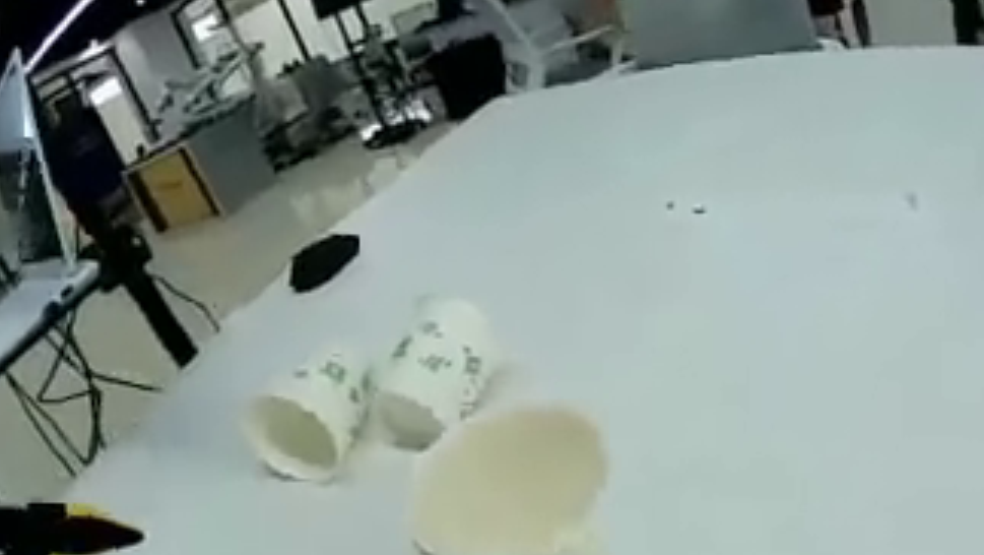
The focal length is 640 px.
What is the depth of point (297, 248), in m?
3.29
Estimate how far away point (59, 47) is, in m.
4.77
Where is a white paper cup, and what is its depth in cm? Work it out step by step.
Pixel: (303, 428)
Endpoints: (287, 376), (346, 457)
Span in the image = √((346 - 287)² + (457 - 376)²) = 100 px
Real span ≈ 6.5 cm
Distance = focal length × real span / span in the image = 640 × 6.5 / 100 = 41.6 cm
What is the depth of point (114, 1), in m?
4.70
